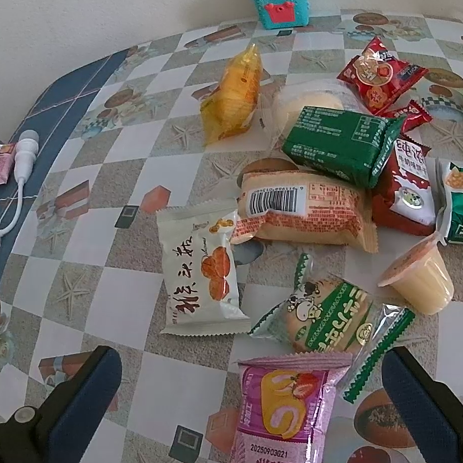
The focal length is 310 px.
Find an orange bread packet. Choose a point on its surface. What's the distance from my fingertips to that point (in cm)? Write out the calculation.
Where the fingertips would meet: at (248, 340), depth ≈ 13.1 cm
Orange bread packet: at (288, 206), depth ≈ 18.9 cm
Ahead = object depth − fingertip depth = 18.9 − 13.1 = 5.8 cm
Right of the fingertips ≈ 2.5 cm
Down from the fingertips ≈ -6.8 cm
Straight-line distance = √(ahead² + right² + down²) = √(5.8² + 2.5² + (-6.8)²) = 9.3 cm
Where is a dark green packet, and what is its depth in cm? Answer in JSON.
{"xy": [347, 145], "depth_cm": 17.6}
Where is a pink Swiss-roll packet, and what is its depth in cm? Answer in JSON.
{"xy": [288, 392], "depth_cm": 14.4}
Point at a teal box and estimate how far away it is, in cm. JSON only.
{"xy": [285, 9], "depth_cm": 32.6}
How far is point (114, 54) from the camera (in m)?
0.49
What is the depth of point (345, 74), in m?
0.25
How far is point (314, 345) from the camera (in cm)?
16.4
